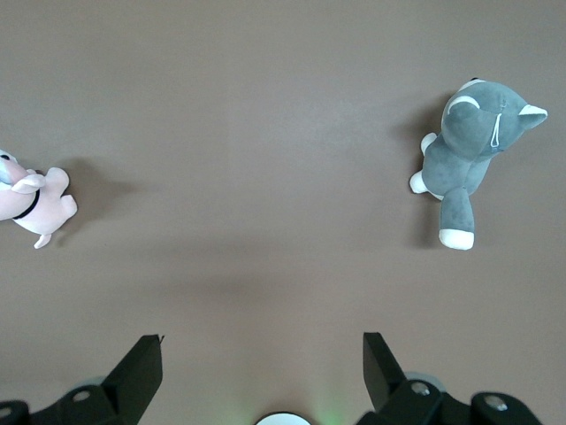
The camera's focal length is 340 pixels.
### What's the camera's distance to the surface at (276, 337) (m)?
0.678 meters

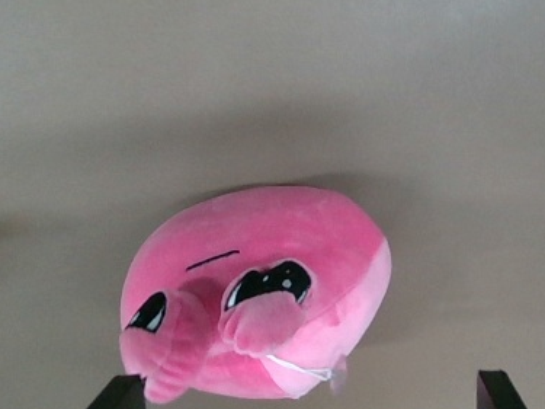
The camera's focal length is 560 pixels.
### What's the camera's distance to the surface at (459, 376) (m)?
0.482 meters

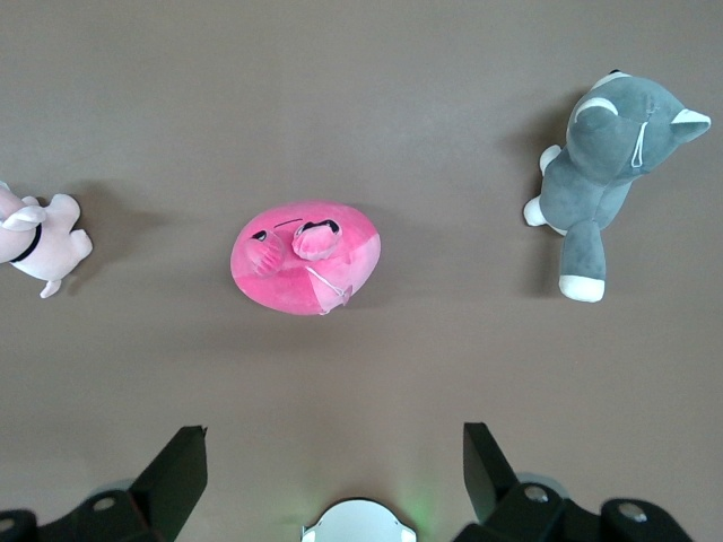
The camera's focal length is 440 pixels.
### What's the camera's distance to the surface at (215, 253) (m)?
0.642 meters

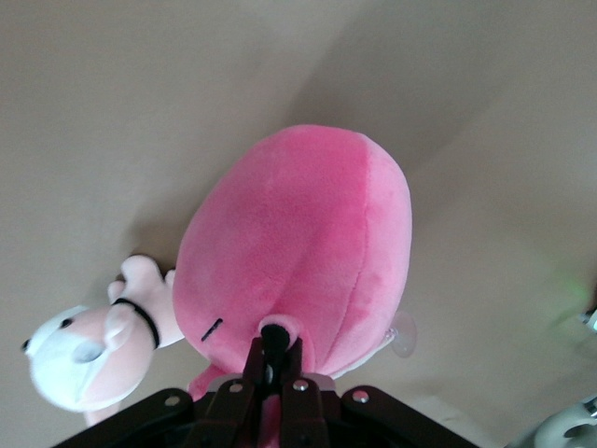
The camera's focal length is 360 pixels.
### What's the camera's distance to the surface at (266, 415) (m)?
0.120 meters

